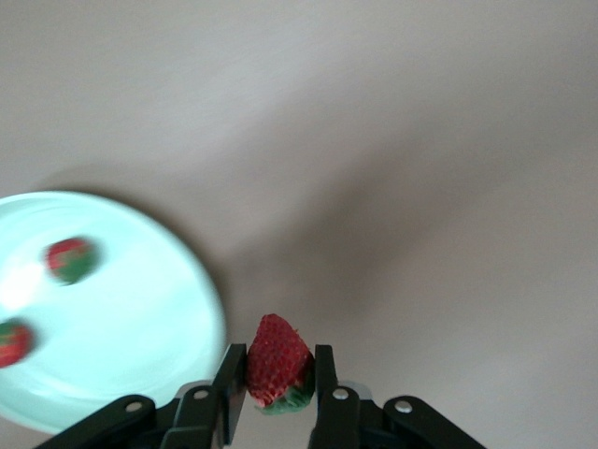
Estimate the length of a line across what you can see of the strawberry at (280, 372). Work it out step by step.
True span ~ 3.9 cm
Endpoints: (280, 317), (280, 412)
Span in pixels = 412 - 317 = 95 px
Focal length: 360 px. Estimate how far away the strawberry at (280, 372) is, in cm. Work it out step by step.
Depth = focal length * true span / span in pixels = 360 * 3.9 / 95 = 14.8 cm
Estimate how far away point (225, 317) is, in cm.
28.1
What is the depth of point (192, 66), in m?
0.228
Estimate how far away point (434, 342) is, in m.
0.293
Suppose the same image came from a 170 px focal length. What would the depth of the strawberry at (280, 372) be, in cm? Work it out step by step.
Depth = focal length * true span / span in pixels = 170 * 3.9 / 95 = 7.0 cm
